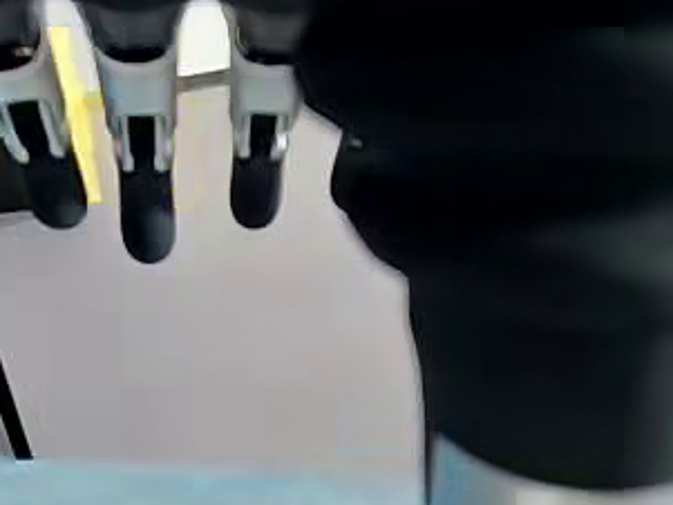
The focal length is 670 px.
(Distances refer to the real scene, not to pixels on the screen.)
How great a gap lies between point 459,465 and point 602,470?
2.4 centimetres

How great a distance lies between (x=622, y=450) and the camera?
0.06 metres

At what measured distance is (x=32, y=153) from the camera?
15.7cm

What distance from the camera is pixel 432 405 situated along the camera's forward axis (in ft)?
0.25

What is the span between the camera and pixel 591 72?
0.160ft

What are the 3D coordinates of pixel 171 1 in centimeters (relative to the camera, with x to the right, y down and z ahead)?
(-1.7, -2.5, 7.2)

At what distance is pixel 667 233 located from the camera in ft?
0.18

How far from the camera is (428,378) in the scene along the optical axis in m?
0.07

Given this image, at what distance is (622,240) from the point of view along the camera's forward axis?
2.13 inches

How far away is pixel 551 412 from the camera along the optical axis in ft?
0.22

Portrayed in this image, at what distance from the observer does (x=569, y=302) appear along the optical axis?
0.190 feet

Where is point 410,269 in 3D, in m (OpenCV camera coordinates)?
(0.006, 0.002, 0.063)

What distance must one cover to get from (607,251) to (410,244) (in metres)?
0.01

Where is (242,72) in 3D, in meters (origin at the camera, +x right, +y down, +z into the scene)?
(-0.019, -0.035, 0.142)
